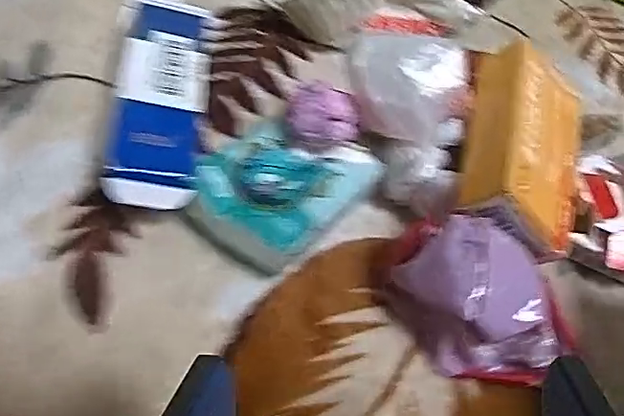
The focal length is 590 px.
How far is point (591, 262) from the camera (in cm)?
25.9
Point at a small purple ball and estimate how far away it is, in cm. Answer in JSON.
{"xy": [325, 114], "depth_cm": 23.6}
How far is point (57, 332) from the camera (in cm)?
17.2
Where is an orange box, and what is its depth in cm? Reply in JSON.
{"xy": [524, 146], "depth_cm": 23.4}
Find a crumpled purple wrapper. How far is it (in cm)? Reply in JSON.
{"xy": [481, 294], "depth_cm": 19.6}
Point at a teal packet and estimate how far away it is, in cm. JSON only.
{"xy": [285, 189], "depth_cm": 22.3}
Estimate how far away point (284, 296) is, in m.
0.212
